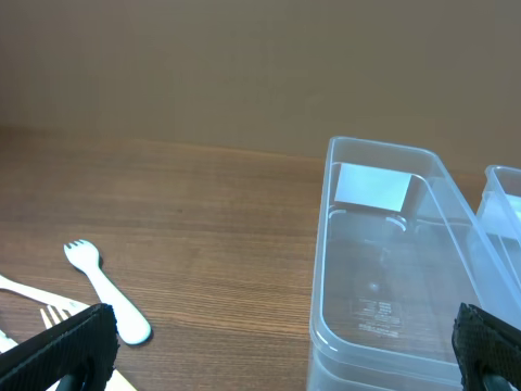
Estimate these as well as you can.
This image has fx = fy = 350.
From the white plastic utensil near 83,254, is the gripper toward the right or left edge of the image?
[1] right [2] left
1
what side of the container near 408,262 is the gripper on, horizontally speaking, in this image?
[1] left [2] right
1
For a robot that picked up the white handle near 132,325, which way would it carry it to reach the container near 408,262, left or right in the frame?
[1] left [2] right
2
